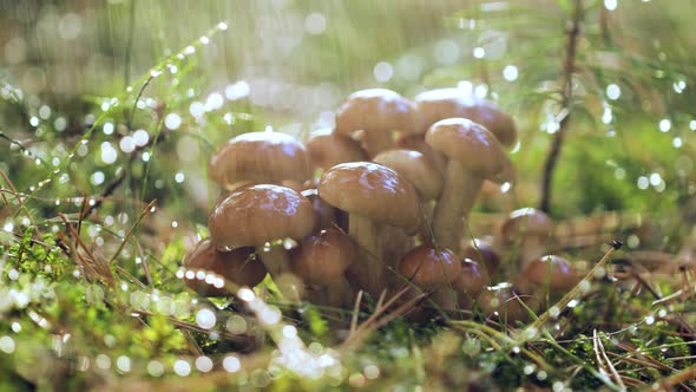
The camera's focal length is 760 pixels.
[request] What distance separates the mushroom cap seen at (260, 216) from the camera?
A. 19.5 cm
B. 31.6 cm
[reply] B
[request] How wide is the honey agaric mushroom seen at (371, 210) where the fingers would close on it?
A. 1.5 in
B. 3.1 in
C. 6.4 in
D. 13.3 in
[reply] A
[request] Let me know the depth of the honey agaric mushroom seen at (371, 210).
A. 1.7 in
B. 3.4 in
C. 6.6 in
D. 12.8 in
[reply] D
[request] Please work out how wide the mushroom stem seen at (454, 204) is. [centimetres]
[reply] 1.8 cm
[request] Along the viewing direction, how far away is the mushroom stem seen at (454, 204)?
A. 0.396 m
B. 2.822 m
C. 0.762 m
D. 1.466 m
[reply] A
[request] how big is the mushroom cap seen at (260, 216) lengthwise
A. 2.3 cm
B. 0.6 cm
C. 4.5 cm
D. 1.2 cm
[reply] C
